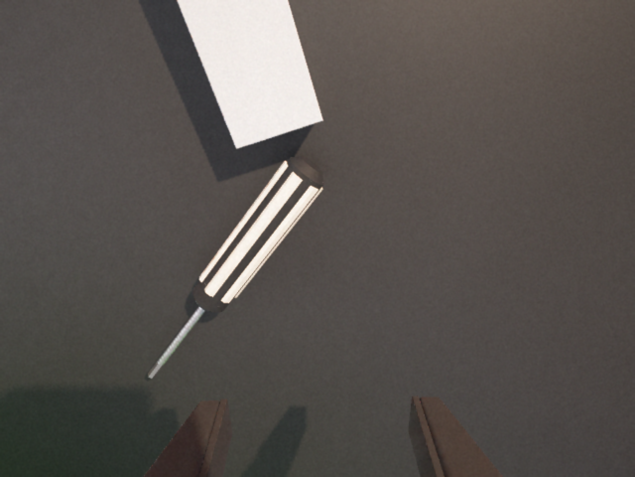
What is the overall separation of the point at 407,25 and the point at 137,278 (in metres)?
0.15

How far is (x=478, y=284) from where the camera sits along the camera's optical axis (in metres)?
0.17

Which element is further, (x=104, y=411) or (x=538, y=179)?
(x=104, y=411)

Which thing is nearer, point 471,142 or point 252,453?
point 471,142

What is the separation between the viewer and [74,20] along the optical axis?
0.409 feet

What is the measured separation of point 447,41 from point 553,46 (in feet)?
0.12

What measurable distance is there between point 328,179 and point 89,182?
0.09m

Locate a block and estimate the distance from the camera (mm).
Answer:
(253, 66), 117 mm

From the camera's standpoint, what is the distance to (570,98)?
0.463ft

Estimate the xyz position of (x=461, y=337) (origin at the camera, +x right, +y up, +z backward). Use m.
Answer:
(0.071, -0.048, -0.187)

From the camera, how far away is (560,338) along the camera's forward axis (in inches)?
7.47

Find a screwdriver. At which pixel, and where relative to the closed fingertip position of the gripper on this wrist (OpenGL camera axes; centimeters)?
(252, 241), offset (-2.5, 5.3, -2.5)

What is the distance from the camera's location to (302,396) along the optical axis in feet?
0.66

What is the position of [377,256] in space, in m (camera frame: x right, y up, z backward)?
(0.026, -0.008, -0.166)

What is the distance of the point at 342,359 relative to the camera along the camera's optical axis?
19.0cm

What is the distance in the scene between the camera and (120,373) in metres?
0.19

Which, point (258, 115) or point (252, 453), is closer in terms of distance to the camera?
point (258, 115)

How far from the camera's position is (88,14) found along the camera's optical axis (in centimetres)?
12.4

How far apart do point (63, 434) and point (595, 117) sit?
0.29 meters
